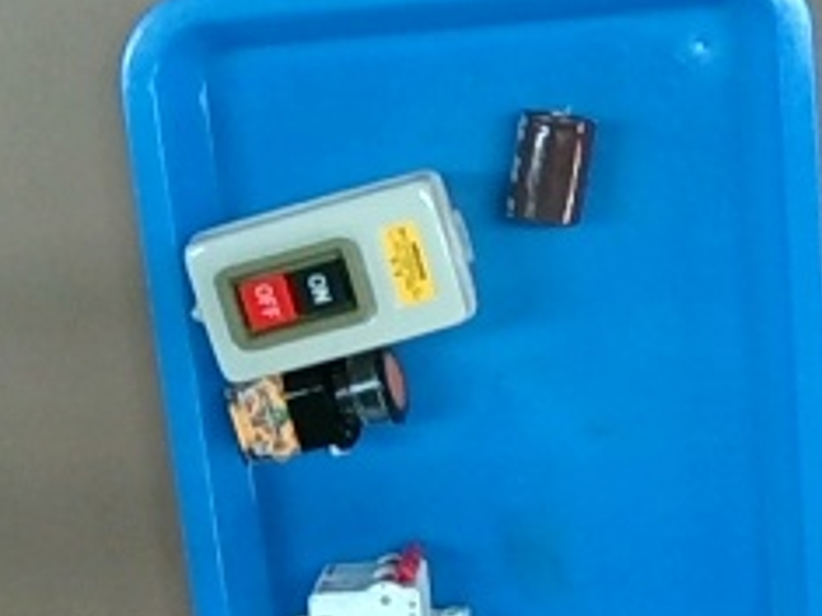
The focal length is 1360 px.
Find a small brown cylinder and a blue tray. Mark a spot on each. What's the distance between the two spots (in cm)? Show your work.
Small brown cylinder: pixel (554, 152), depth ≈ 52.4 cm
Blue tray: pixel (606, 467), depth ≈ 57.2 cm
Gap across the image ≈ 12.9 cm
Depth gap = 57.2 − 52.4 = 4.8 cm
Distance = √(gap across the image² + depth gap²) = √(12.9² + 4.8²) = 13.8 cm
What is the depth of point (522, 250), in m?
0.555
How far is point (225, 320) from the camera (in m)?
0.506
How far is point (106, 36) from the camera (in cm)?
54.2
